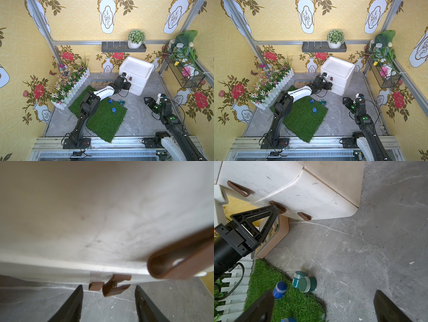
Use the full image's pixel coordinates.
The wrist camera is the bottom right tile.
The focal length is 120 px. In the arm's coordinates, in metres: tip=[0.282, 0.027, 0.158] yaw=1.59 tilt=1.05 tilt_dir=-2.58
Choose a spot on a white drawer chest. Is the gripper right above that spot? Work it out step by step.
White drawer chest: at (276, 167)
Spot straight below the gripper: (382, 287)
Offset right in the image ≈ -0.048 m
Offset up in the image ≈ 0.134 m
Image right, in the arm's axes = (cos(yaw), sin(yaw)) = (cos(1.59), sin(1.59)) = (-0.019, 1.000)
Image up, in the arm's axes = (-sin(yaw), cos(yaw)) = (-1.000, -0.019)
Move = offset right · image right + offset up · image up = -0.048 · (-0.019, 1.000) + 0.134 · (-1.000, -0.019) = (-0.133, -0.051) m
Target = tip + move = (0.282, 0.027) + (-0.133, -0.051) = (0.149, -0.024) m
Distance to move = √((-0.133)² + (-0.051)²) = 0.142 m
Lined up (within 0.02 m)? 0.142 ≥ 0.02, so no
